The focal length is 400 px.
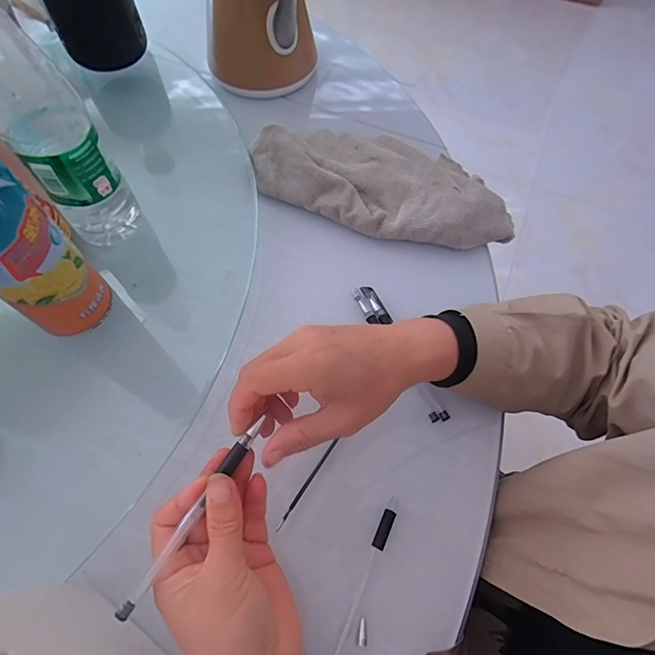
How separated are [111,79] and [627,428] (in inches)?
28.96

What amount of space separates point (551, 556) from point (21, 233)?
416 millimetres

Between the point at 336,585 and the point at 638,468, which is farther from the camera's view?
the point at 336,585

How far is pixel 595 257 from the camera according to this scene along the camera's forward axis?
151.8 centimetres

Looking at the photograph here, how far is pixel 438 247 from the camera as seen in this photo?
42.7 centimetres

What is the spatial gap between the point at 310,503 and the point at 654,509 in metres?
0.221

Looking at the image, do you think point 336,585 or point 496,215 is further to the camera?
point 496,215

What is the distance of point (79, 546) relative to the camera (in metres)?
0.446

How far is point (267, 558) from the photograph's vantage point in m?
0.263

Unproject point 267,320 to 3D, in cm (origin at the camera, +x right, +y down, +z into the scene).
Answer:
(-5.9, -0.7, 39.3)

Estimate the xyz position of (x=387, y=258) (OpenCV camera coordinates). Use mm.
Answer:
(64, -74, 426)

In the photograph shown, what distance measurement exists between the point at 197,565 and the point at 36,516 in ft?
1.003

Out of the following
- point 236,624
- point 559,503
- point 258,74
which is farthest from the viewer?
point 258,74

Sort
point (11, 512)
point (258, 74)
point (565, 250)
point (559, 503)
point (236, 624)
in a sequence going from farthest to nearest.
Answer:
point (565, 250) > point (258, 74) > point (11, 512) > point (559, 503) > point (236, 624)

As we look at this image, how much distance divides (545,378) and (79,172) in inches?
15.70

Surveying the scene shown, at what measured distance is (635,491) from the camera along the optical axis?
243 millimetres

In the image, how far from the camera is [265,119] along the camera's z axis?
1.875 ft

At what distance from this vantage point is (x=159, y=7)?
77.0 centimetres

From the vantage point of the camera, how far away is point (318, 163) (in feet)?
1.541

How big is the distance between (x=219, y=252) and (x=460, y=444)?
11.62 inches

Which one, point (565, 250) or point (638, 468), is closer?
point (638, 468)

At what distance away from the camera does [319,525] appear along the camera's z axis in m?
0.309

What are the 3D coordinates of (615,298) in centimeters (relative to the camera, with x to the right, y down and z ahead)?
(115.0, -11.5, 159.5)
